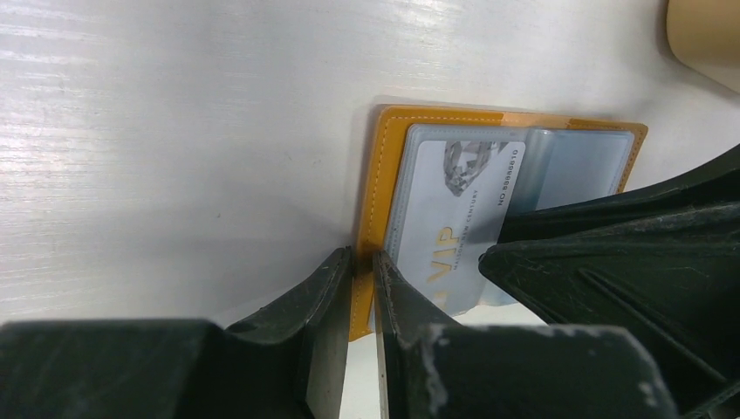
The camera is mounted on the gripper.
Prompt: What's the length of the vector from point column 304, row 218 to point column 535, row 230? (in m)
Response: about 0.103 metres

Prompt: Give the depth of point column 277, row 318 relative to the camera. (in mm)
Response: about 79 millimetres

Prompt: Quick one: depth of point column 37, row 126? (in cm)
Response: about 9.0 centimetres

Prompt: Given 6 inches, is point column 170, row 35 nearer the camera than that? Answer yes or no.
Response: yes

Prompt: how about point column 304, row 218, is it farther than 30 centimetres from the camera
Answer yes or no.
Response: no

